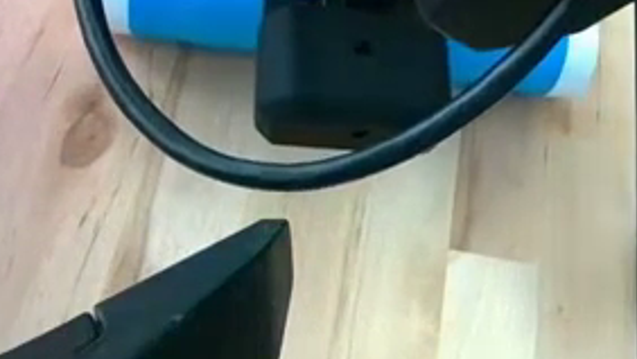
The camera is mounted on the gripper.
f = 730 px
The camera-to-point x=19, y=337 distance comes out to thirty centimetres.
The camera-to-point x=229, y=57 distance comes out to thirty-five centimetres.
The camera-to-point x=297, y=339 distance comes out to thirty-one centimetres.
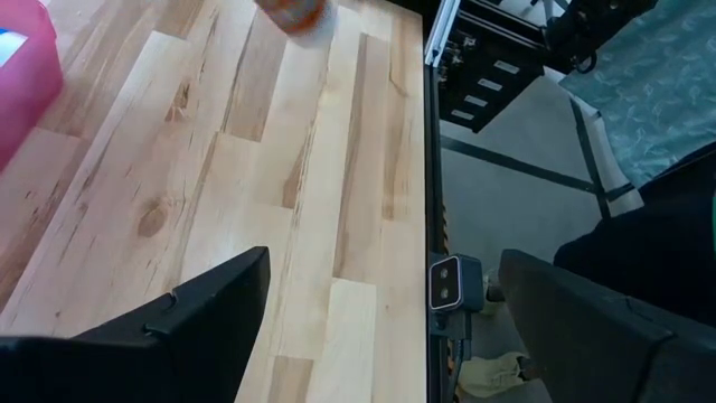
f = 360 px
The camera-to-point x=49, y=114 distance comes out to thirty-one centimetres.
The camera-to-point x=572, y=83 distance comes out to two hundred twenty-eight centimetres.
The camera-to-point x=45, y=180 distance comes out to twenty-eight centimetres.
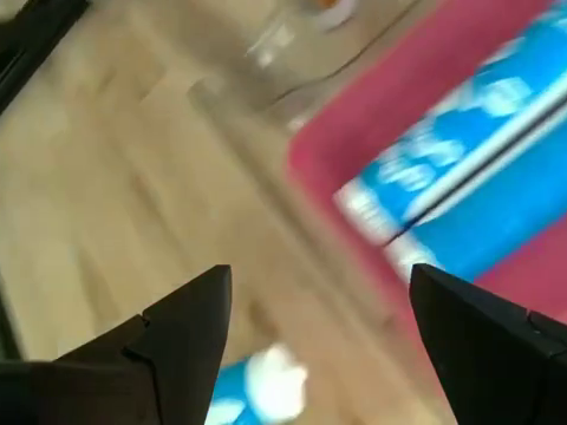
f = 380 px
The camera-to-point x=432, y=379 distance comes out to twenty-four centimetres.
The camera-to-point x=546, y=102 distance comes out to twenty centimetres.
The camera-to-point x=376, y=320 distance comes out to twenty-six centimetres.
